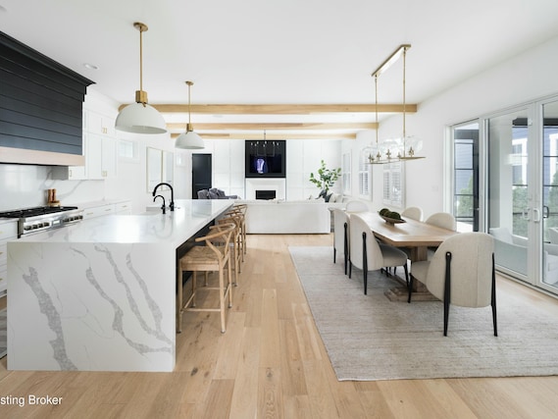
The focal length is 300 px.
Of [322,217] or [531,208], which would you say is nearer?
[531,208]

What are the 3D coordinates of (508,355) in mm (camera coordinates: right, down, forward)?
(1548, 988, 2112)

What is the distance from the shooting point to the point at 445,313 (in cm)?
234

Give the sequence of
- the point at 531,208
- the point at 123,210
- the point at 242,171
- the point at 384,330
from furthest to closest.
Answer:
the point at 242,171
the point at 123,210
the point at 531,208
the point at 384,330

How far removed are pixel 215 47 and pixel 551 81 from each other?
355 centimetres

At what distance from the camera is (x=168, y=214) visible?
3.14m

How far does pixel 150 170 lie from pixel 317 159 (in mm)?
6093

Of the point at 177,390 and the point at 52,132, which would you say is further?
the point at 52,132

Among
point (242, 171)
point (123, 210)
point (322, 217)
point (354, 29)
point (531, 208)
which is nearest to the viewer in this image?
point (354, 29)

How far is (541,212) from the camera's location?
343cm

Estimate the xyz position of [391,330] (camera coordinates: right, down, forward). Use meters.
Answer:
(0.90, 0.96, 2.45)

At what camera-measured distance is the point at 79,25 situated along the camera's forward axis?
277 cm

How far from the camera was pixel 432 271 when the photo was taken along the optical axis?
2482 millimetres

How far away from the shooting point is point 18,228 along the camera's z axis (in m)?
3.08

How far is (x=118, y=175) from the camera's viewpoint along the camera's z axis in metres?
5.83

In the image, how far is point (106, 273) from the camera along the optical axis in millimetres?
1810

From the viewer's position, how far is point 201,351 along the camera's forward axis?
6.88 feet

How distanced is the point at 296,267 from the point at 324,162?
750cm

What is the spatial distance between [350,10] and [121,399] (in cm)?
328

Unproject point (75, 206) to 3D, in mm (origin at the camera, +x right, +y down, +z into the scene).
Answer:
(-2970, -43, 4252)

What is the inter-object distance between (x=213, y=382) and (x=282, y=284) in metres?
1.84

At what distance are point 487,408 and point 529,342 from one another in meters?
1.00

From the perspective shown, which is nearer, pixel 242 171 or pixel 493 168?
pixel 493 168
